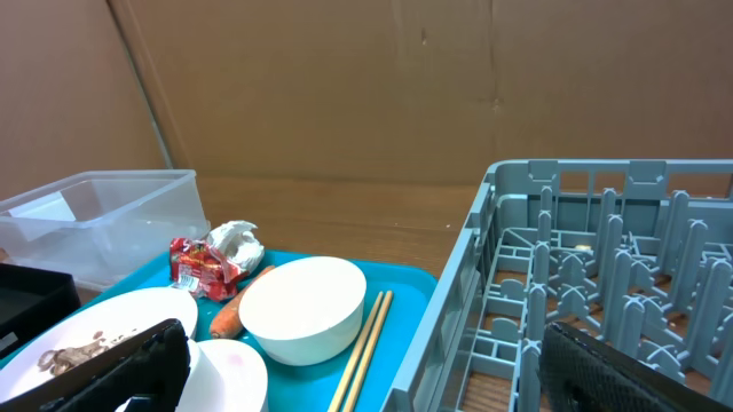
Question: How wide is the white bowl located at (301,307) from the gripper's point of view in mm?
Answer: It's about 110 mm across.

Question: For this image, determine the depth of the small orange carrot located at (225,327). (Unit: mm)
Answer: 358 mm.

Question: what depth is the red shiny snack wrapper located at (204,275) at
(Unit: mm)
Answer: Maybe 456 mm.

